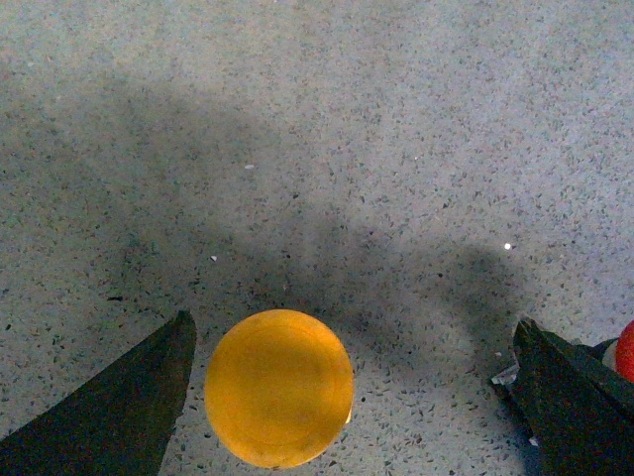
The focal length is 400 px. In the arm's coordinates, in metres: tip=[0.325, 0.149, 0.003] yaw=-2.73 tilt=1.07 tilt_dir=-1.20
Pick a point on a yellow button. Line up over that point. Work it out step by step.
Yellow button: pixel (279, 390)
Going straight down, the gripper lands at: (349, 330)
Gap right in the image ≈ -0.018 m
Gap up in the image ≈ -0.016 m
Image right, in the arm's axes = (cos(yaw), sin(yaw)) = (cos(-2.73), sin(-2.73)) = (-0.916, -0.400)
Image up, in the arm's axes = (-sin(yaw), cos(yaw)) = (0.400, -0.916)
Move = gap right × image right + gap up × image up = -0.018 × (-0.916, -0.400) + (-0.016) × (0.400, -0.916) = (0.010, 0.022) m
Target = tip + move = (0.325, 0.149) + (0.010, 0.022) = (0.335, 0.171) m
Distance to move = √(0.010² + 0.022²) = 0.024 m
Lined up already (within 0.02 m)? 0.024 ≥ 0.02, so no
